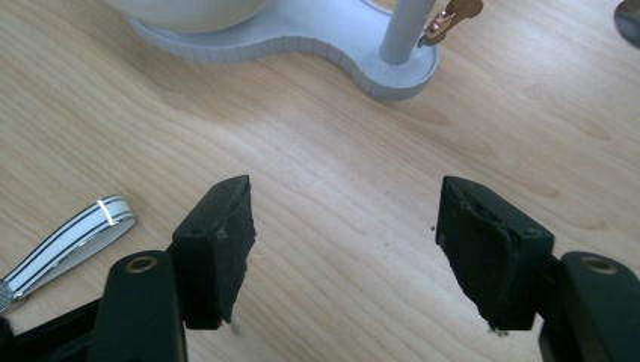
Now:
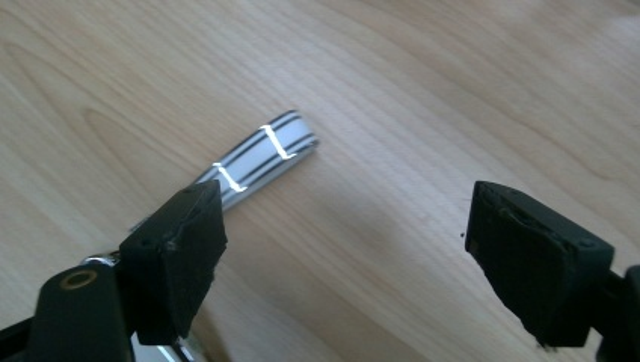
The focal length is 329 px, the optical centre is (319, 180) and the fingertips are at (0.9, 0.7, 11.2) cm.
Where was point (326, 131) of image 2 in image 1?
[149, 208]
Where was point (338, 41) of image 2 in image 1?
[165, 140]
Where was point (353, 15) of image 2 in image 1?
[177, 121]
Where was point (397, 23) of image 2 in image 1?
[210, 125]
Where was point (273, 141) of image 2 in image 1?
[104, 210]
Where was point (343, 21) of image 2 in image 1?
[169, 126]
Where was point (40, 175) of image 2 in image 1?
out of view
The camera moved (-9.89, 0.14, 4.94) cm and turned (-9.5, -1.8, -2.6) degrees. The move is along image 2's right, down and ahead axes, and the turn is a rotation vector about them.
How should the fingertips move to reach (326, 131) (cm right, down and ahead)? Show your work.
In image 1: (149, 208)
Lens distortion: small
Without the rotation = (149, 208) rotated by (9.5, 1.8, 2.6) degrees = (162, 146)
Parallax in x = 162 - 326 = -164 px
Pixels from centre = 162 - 319 = -157 px
Depth = (focal length * move right - pixels from centre * move ahead) / parallax = (329 * (-9.89) - (-157) * 4.94) / (-164) = (-3253.81 - (-775.58)) / (-164) = -2478.23 / (-164) = 15.1 cm
Right of the camera = (x - centre x) * depth / focal length = (326 - 319) * 15.1 / 329 = 0.3 cm
Down from the camera = (y - centre y) * depth / focal length = (131 - 180) * 15.1 / 329 = -2.2 cm
From the fingertips = (right, down, depth) - fingertips = (0.3, -2.2, 15.1) - (0.9, 0.7, 11.2) = (-0.6, -2.9, 3.9) cm
Is that point where the fingertips would close? no
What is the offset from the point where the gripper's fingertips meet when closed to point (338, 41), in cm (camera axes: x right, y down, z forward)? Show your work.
In image 1: (165, 140)
Lens distortion: small
Without the rotation = (165, 140) rotated by (9.5, 1.8, 2.6) degrees = (175, 77)
Parallax in x = 175 - 338 = -163 px
Pixels from centre = 175 - 319 = -144 px
Depth = (focal length * move right - pixels from centre * move ahead) / parallax = (329 * (-9.89) - (-144) * 4.94) / (-163) = (-3253.81 - (-711.36)) / (-163) = -2542.45 / (-163) = 15.6 cm
Right of the camera = (x - centre x) * depth / focal length = (338 - 319) * 15.6 / 329 = 0.9 cm
Down from the camera = (y - centre y) * depth / focal length = (41 - 180) * 15.6 / 329 = -6.6 cm
From the fingertips = (right, down, depth) - fingertips = (0.9, -6.6, 15.6) - (0.9, 0.7, 11.2) = (0.0, -7.3, 4.4) cm
Is that point where the fingertips would close? no
